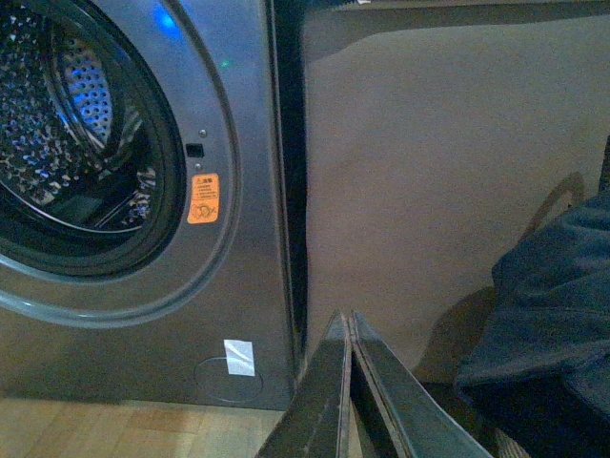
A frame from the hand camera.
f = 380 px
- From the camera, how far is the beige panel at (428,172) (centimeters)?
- 41.0 centimeters
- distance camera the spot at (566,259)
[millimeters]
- 272 millimeters
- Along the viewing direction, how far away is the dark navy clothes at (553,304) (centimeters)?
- 25.9 centimeters
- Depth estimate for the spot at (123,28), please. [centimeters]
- 35.0 centimeters
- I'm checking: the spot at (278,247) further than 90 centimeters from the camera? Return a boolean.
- false
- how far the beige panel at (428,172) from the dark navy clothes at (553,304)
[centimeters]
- 19.4 centimeters
